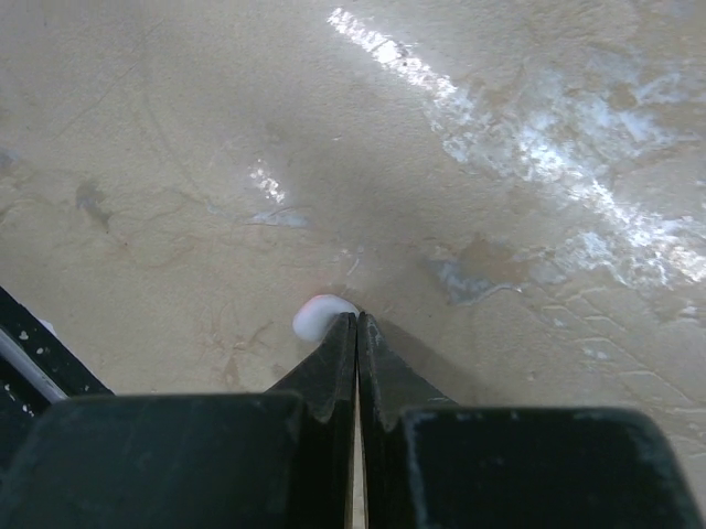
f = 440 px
- camera depth of the spot at pixel (680, 369): 131mm.
- greater camera distance (the spot at pixel (117, 79), the spot at pixel (659, 258)): The spot at pixel (117, 79).
- measured depth of the spot at pixel (184, 245): 178mm.
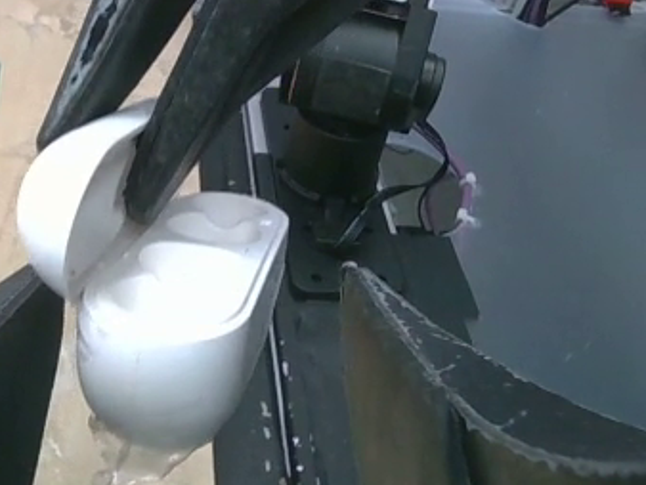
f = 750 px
- camera depth of the spot at pixel (501, 247): 510mm.
- greater camera distance (the spot at pixel (291, 476), the spot at pixel (620, 201)): The spot at pixel (620, 201).
- measured depth of the spot at pixel (587, 319): 482mm.
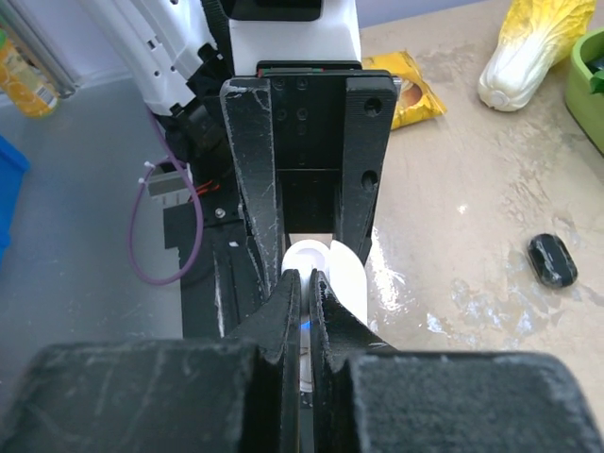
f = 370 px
- camera depth of the spot at pixel (544, 243): 434mm.
- greater camera distance (the spot at pixel (264, 238), the spot at pixel (168, 393)): The spot at pixel (264, 238).
- measured depth of the spot at pixel (301, 194): 204mm.
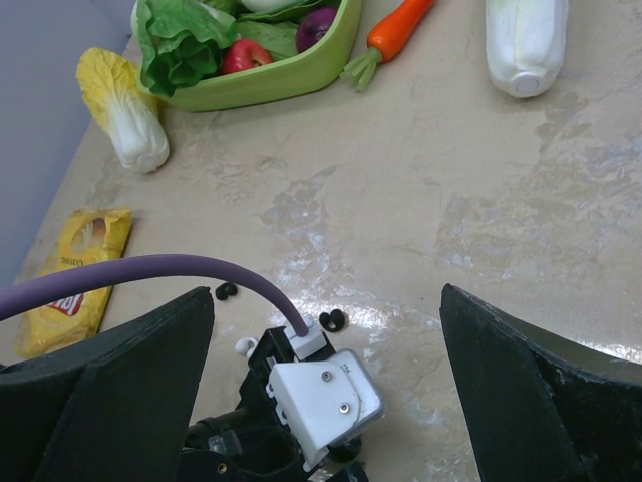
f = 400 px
- camera depth of the spot at pixel (542, 164): 384mm.
- greater camera distance (the spot at pixel (485, 414), the spot at pixel (29, 91)): The spot at pixel (29, 91).
- measured depth of the spot at pixel (367, 324): 396mm.
